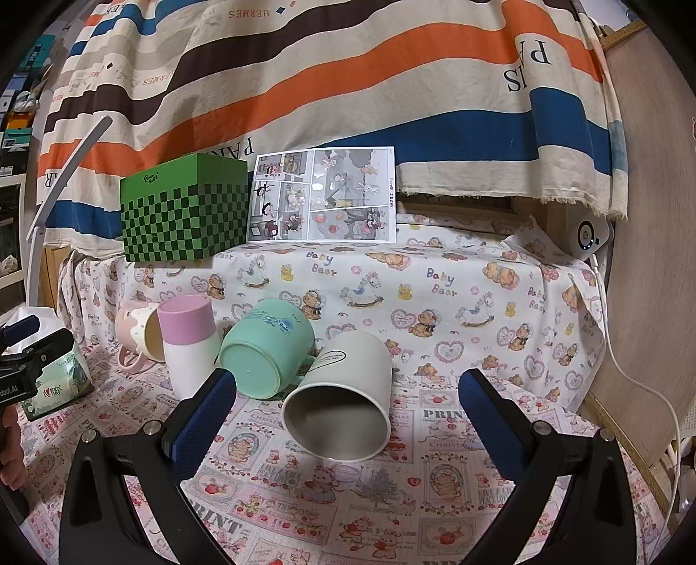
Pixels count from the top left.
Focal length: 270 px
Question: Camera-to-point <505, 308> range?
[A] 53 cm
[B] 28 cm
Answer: [B]

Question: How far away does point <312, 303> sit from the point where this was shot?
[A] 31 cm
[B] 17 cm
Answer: [A]

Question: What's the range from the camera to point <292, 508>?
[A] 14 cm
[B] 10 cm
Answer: [A]

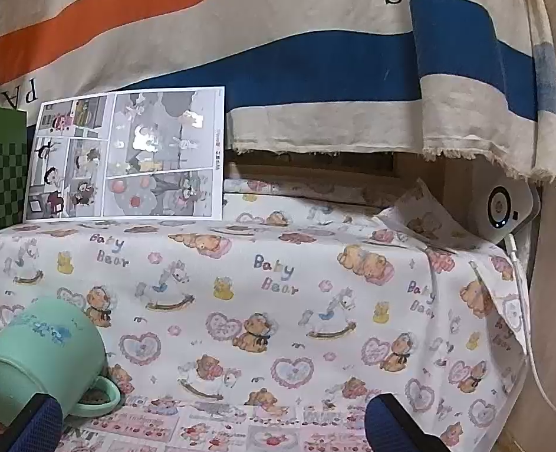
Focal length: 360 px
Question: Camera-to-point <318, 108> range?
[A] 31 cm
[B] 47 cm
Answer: [A]

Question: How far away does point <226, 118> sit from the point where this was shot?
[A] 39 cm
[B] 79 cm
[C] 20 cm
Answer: [A]

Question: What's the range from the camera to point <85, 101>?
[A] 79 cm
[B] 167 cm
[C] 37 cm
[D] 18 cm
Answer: [C]

